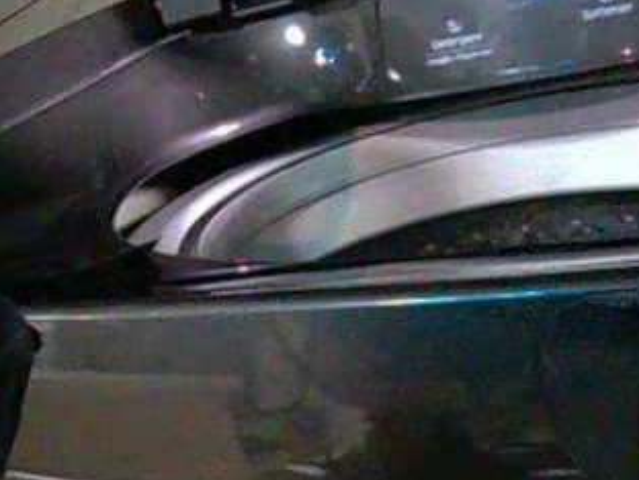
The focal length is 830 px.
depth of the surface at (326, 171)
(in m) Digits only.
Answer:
0.614
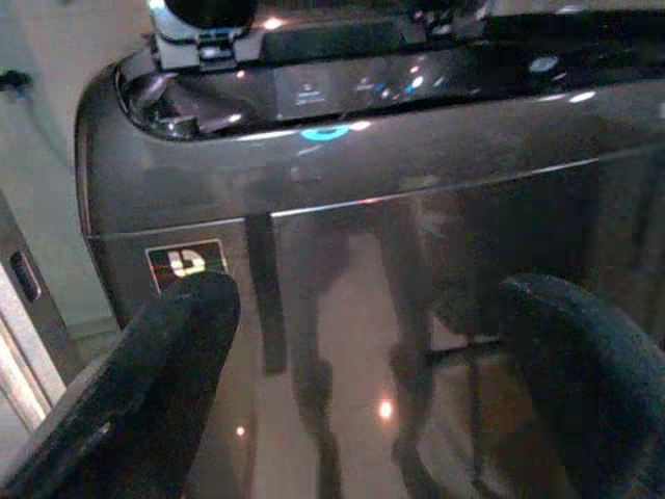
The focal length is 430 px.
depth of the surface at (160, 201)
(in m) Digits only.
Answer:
0.236
